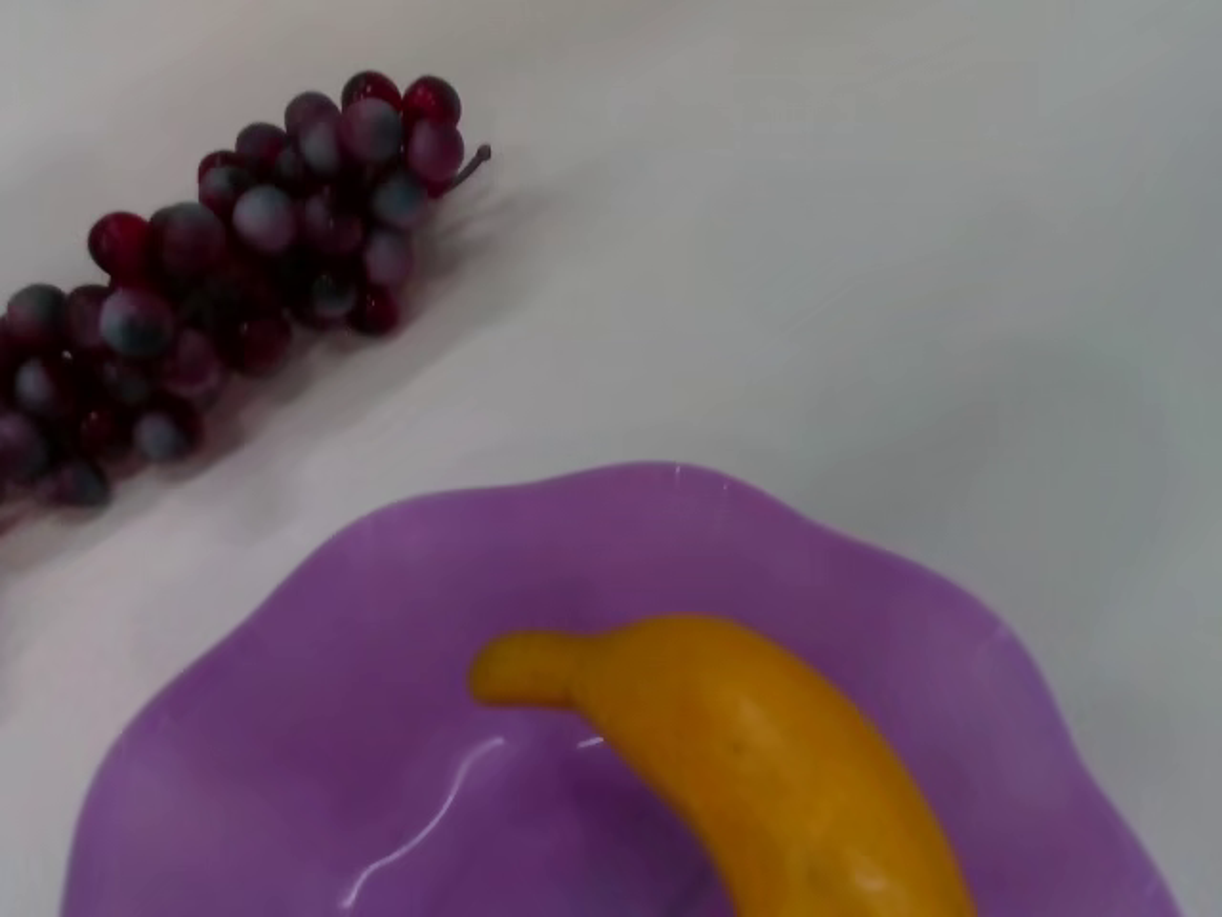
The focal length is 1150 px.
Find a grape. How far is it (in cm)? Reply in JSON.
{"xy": [138, 319], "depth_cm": 29.5}
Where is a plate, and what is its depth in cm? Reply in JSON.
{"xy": [316, 772], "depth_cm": 26.7}
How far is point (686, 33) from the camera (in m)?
0.43
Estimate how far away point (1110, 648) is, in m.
0.30
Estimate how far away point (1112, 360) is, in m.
0.34
